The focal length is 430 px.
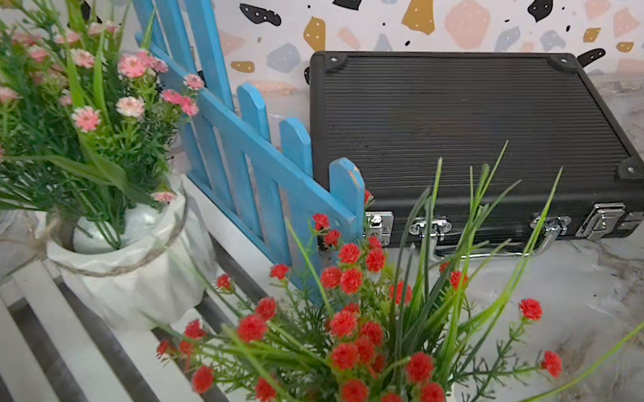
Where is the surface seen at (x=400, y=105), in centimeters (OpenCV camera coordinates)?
(7.4, -8.2, 38.8)

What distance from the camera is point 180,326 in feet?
1.053

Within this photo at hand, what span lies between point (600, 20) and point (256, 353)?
1.804 feet

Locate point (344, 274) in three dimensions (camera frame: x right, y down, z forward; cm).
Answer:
(1.0, 2.8, 17.2)

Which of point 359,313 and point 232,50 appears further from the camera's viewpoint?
point 232,50

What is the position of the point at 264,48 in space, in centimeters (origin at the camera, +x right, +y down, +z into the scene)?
(-5.9, -15.6, 48.5)

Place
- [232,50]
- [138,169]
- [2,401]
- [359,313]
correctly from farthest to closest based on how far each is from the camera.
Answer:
[232,50] → [2,401] → [138,169] → [359,313]

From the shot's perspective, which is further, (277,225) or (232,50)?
(232,50)

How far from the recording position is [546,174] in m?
0.332

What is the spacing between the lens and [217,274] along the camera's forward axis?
0.343 meters

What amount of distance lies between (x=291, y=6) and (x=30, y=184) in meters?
0.307

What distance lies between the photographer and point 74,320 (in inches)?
12.91

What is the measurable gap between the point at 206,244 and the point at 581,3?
1.585 feet

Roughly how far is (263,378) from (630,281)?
13.35 inches

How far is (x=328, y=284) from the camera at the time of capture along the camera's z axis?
7.19 inches

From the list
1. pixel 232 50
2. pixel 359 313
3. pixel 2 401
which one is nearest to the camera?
pixel 359 313

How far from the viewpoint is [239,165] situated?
0.304 m

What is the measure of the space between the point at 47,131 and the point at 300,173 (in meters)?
0.115

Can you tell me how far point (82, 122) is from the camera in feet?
0.625

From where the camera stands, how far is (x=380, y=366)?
152 mm

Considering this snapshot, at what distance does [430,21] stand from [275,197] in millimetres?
315

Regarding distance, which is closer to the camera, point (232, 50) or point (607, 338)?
point (607, 338)

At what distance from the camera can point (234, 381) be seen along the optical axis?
20.0cm
